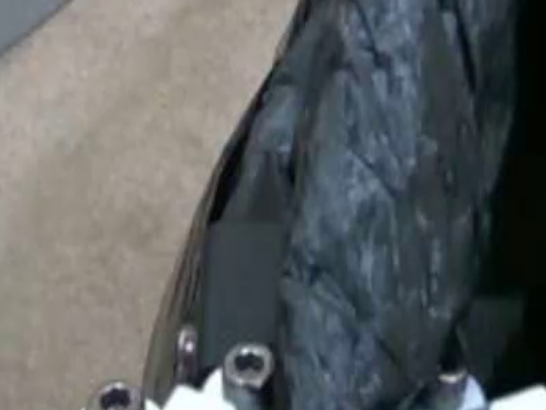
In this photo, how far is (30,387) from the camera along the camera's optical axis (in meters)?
0.488

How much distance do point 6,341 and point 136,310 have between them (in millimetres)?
102

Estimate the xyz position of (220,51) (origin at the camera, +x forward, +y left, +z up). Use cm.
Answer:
(71.6, 5.6, 12.3)

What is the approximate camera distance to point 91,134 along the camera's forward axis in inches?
24.39

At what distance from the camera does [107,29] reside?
693mm

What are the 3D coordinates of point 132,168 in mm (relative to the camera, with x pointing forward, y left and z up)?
(611, 128, 26)

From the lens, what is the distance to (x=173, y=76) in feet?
2.236

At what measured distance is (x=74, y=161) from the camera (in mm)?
599

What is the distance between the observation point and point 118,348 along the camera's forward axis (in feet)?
1.707

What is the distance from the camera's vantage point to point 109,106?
0.640 m

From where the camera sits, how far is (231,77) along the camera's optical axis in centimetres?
69.8

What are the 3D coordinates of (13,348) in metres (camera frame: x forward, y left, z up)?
(0.499, 0.197, -0.081)

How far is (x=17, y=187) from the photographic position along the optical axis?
57.1cm
